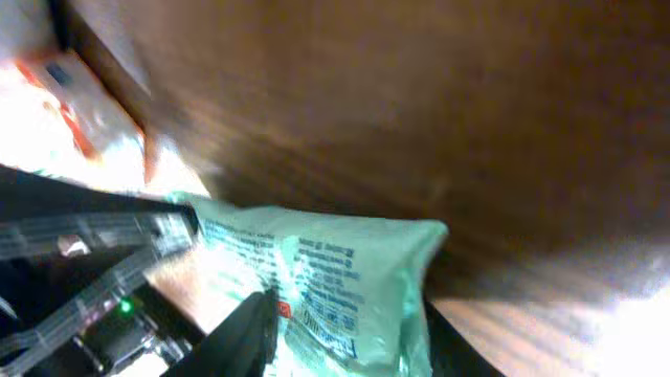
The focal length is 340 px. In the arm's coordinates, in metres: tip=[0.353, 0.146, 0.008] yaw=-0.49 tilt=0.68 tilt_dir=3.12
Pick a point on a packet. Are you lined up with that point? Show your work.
Packet: at (335, 278)
Spot straight below the gripper: (331, 312)
Offset right in the image: about 0.001 m
Offset up in the image: about 0.017 m
Image right, in the arm's axes = (cos(yaw), sin(yaw)) = (cos(-0.49), sin(-0.49)) = (0.882, -0.471)
Image up, in the arm's axes = (-sin(yaw), cos(yaw)) = (0.471, 0.882)
Move = offset right * image right + offset up * image up = 0.001 * (0.882, -0.471) + 0.017 * (0.471, 0.882) = (0.009, 0.015) m
New position = tip + move = (0.353, 0.146) + (0.009, 0.015) = (0.362, 0.161) m
Distance to move = sqrt(0.009^2 + 0.015^2) = 0.017 m
Lined up (within 0.02 m)? 0.017 < 0.02, so yes
